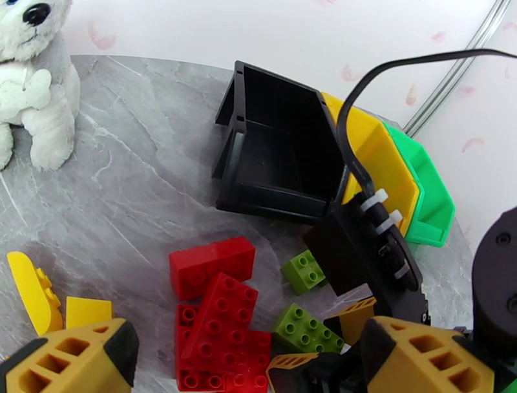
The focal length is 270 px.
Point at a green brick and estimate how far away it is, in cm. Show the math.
Pixel: (302, 272)
Edge pixels: (293, 257), (312, 288)
Span in the image = √((312 − 293)² + (288 − 257)²) = 36 px
True span ≈ 3.2 cm
Distance = focal length × true span / span in the image = 270 × 3.2 / 36 = 24.0 cm
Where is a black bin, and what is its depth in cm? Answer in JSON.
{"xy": [280, 169], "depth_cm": 32.5}
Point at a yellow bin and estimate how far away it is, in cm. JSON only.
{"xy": [372, 143], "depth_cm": 37.6}
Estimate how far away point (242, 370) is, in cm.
16.0
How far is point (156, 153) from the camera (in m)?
0.267
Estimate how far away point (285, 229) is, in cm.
27.6
